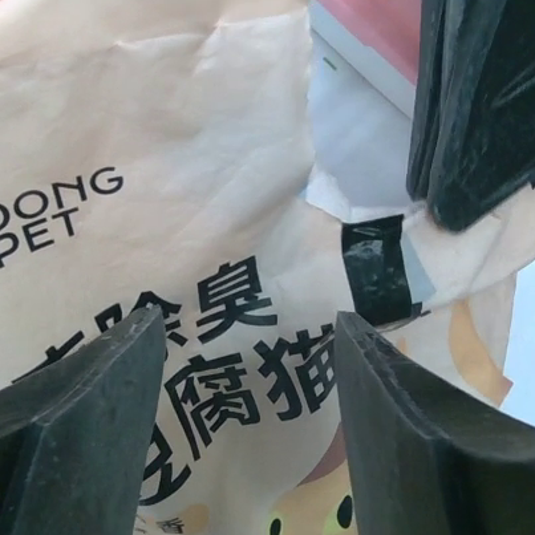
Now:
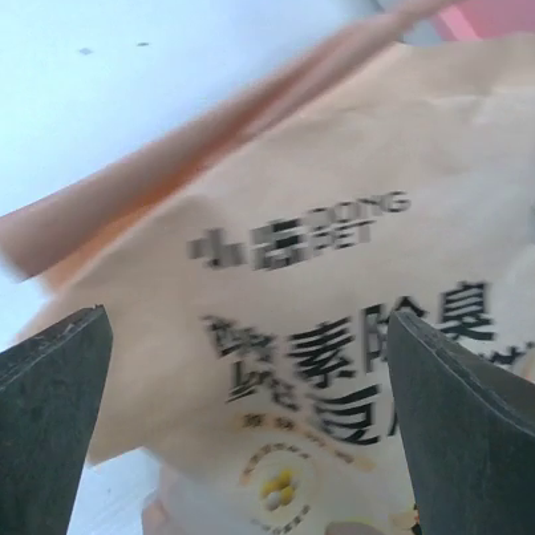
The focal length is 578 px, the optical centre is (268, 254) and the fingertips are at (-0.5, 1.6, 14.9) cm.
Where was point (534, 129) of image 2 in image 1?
[282, 71]
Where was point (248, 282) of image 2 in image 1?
out of view
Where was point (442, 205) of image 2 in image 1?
[174, 178]
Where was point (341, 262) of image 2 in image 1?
[46, 267]
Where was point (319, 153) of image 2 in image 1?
out of view
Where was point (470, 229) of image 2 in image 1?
[220, 202]
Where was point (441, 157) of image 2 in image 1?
[157, 118]
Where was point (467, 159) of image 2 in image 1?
[196, 118]
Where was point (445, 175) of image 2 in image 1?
[169, 141]
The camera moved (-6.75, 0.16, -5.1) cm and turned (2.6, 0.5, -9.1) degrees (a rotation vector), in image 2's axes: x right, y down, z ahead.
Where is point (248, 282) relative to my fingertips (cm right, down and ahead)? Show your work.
Same point in image 1: out of view, so can't triangulate
Depth by eye ~ 16.1 cm
Right of the camera = (x - centre x) * depth / focal length = (248 - 268) * 16.1 / 578 = -0.6 cm
Down from the camera = (y - centre y) * depth / focal length = (282 - 254) * 16.1 / 578 = 0.8 cm
Offset = (right, down, depth) - fingertips = (-0.6, 0.8, 16.1) - (-0.5, 1.6, 14.9) = (-0.1, -0.8, 1.2) cm
If I closed now, would that point be between the fingertips? maybe
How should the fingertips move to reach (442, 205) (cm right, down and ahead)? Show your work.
Same point in image 1: (174, 178)
Lens distortion: small
With the camera's turn undone = (174, 178) rotated by (-2.6, -0.5, 9.1) degrees = (180, 190)
Disparity in x = 180 - 442 = -262 px
Pixels from centre = 180 - 268 = -88 px
Depth = (focal length * move right - pixels from centre * move ahead) / disparity = (578 * (-6.75) - (-88) * (-5.1)) / (-262) = (-3901.5 - 448.8) / (-262) = -4350.3 / (-262) = 16.6 cm
Right of the camera = (x - centre x) * depth / focal length = (442 - 268) * 16.6 / 578 = 5.0 cm
Down from the camera = (y - centre y) * depth / focal length = (205 - 254) * 16.6 / 578 = -1.4 cm
Offset = (right, down, depth) - fingertips = (5.0, -1.4, 16.6) - (-0.5, 1.6, 14.9) = (5.5, -3.0, 1.7) cm
If I closed now, would that point be between the fingertips? no
